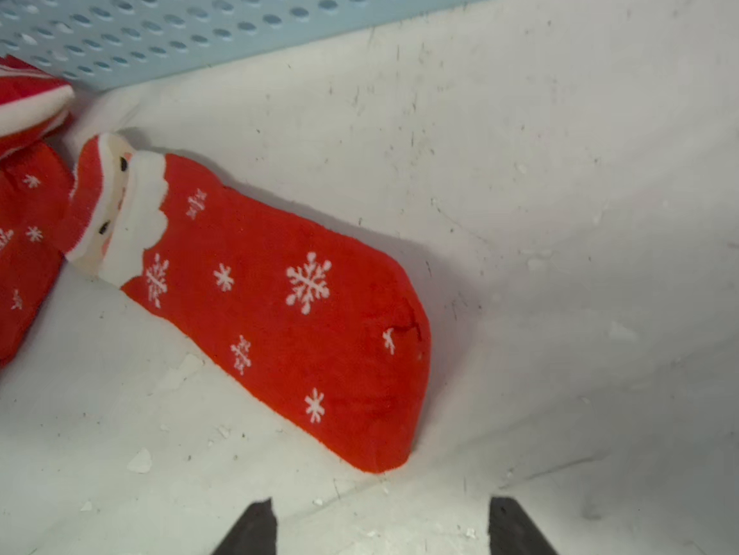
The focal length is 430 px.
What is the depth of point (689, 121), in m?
0.151
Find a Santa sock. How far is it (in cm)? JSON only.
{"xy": [298, 305], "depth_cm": 19.3}
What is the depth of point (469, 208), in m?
0.178
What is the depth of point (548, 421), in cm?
15.4
